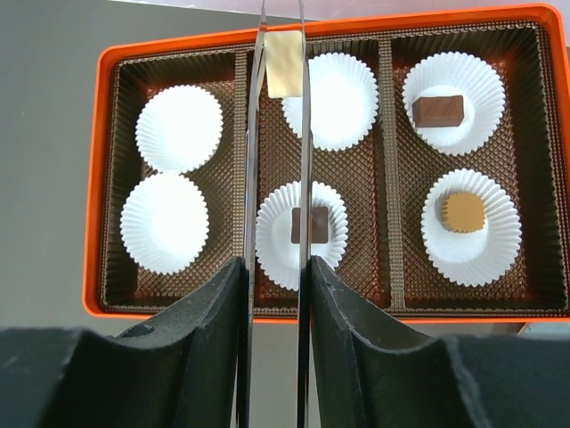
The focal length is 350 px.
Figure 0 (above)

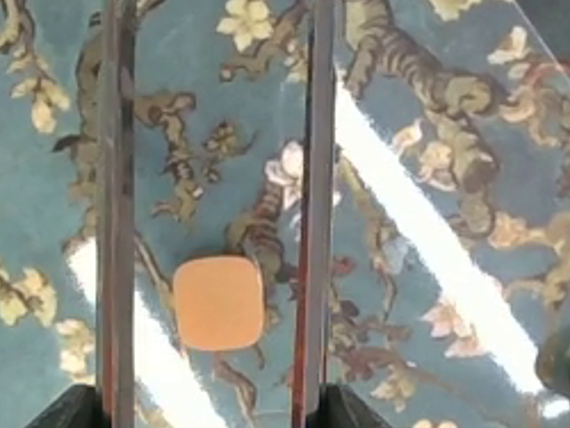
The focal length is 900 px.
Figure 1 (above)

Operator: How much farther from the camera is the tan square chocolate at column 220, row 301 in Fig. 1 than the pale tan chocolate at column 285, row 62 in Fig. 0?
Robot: 113 mm
